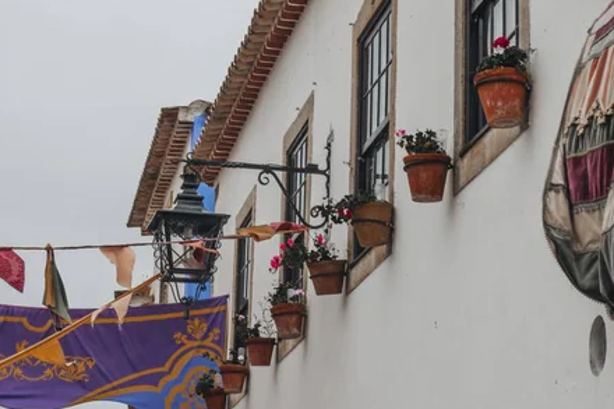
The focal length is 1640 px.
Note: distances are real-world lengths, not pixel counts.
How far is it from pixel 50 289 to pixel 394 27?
3792mm

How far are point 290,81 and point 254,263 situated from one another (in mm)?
1814

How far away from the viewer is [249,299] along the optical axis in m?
14.7

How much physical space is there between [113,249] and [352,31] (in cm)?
247

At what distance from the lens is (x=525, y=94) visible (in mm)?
6946

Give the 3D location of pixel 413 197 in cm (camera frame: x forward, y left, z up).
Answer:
(807, -53, 3)

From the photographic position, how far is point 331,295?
10777mm

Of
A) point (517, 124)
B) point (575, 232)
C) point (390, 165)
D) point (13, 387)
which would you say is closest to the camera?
point (575, 232)

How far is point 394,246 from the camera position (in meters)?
9.24

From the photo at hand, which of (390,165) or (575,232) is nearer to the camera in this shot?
(575,232)

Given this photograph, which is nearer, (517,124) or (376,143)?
(517,124)

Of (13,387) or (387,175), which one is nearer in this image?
(387,175)

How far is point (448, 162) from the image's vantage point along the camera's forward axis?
801 centimetres

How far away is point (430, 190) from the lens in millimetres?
7990

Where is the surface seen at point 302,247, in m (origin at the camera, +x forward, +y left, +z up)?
(10.94, 0.03, -0.29)

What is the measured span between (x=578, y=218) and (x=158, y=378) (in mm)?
8898

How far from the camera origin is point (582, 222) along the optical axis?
5813mm

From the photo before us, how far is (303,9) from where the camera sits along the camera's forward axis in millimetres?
13363

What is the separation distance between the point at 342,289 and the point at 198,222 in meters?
2.09

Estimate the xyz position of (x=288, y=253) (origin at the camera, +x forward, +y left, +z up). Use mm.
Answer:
(10977, 126, -326)

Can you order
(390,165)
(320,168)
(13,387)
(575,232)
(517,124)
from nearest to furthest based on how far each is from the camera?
(575,232) → (517,124) → (390,165) → (320,168) → (13,387)

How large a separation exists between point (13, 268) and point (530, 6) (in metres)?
6.14

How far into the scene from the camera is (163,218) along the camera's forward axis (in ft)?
40.1
